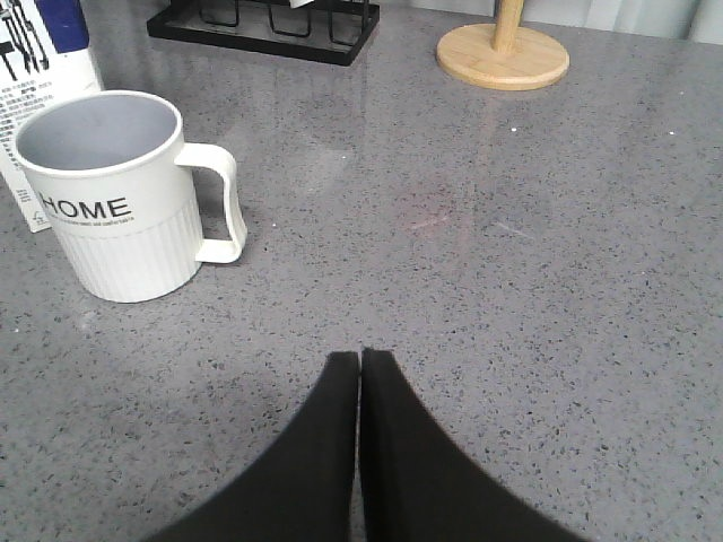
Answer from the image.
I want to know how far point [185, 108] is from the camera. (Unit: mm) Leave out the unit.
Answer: 490
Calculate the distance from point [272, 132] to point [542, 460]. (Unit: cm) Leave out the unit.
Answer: 32.8
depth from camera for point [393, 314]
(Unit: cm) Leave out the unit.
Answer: 32.9
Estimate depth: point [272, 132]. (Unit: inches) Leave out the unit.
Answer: 18.5
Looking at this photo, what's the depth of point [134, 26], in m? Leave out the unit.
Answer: 0.587
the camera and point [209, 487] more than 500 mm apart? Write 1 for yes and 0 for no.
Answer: 0
